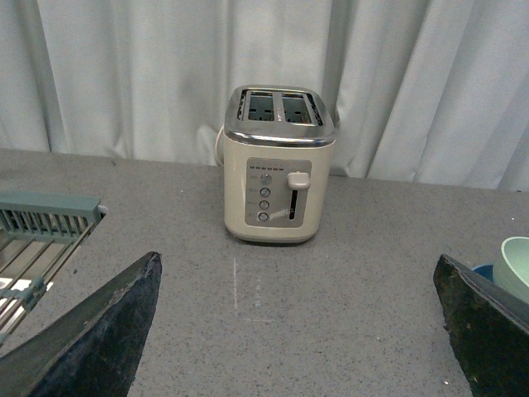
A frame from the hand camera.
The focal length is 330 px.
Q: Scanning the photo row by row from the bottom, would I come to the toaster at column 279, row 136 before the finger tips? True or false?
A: false
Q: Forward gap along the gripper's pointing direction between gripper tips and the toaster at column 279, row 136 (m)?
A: 0.318m
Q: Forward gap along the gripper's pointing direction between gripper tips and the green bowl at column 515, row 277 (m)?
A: 0.159m
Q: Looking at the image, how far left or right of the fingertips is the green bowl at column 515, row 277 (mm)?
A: 233mm right
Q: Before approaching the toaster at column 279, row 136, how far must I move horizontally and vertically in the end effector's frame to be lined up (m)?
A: 0.009m right and 0.066m down
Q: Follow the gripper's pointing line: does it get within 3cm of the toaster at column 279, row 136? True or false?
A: false
